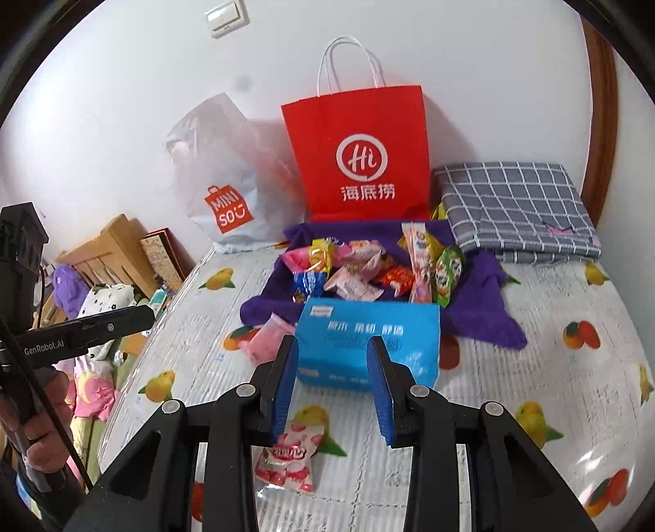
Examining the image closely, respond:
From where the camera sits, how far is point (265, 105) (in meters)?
0.42

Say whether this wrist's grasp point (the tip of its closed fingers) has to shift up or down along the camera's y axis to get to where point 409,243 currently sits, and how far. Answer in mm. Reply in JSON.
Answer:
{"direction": "up", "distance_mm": 80}

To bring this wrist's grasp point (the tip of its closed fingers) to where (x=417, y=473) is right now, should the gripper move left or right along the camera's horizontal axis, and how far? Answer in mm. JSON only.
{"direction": "right", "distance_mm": 20}

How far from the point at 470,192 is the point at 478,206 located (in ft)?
0.15

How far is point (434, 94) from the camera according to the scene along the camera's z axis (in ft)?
1.16

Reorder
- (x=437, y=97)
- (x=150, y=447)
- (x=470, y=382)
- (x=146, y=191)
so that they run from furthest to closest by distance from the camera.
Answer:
(x=146, y=191) → (x=437, y=97) → (x=470, y=382) → (x=150, y=447)

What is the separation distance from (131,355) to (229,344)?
0.68m

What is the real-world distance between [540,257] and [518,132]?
0.27 meters

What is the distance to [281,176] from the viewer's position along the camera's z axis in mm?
449

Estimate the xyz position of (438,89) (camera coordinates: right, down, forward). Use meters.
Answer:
(0.198, -0.354, 0.343)

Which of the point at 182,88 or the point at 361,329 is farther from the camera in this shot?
the point at 182,88

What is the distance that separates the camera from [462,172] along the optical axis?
1.403 feet

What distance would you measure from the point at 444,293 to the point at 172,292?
0.79m

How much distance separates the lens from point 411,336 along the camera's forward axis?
231 mm

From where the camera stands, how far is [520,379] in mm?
213

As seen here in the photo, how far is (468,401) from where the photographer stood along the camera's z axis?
0.712 feet

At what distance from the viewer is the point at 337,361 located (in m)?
0.23

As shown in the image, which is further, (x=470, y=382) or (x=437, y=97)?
(x=437, y=97)

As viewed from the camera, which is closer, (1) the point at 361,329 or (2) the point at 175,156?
(1) the point at 361,329

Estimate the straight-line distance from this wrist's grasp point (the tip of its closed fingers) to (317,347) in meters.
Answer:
0.12

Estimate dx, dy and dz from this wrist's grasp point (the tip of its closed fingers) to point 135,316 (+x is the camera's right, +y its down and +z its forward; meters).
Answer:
(-0.140, -0.010, 0.007)

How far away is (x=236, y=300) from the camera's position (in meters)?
0.41

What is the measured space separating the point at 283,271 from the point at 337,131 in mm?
239

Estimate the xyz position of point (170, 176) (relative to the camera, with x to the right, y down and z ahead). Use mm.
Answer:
(-330, -208, 403)

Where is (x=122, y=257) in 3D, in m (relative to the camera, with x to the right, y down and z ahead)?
(-0.777, -0.079, 0.687)

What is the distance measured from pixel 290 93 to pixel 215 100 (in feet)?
0.50

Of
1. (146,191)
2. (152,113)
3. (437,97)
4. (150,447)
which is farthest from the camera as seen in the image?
(146,191)
